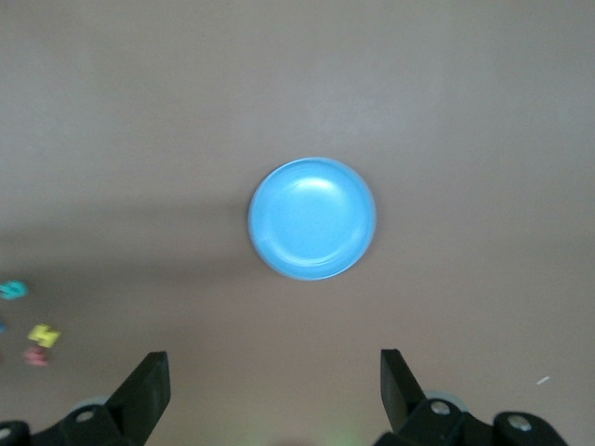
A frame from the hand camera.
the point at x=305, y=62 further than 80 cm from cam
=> Nope
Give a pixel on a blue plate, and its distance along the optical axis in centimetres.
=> x=311, y=218, 59.3 cm
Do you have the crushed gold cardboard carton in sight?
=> Nope
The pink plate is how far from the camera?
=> No pink plate visible
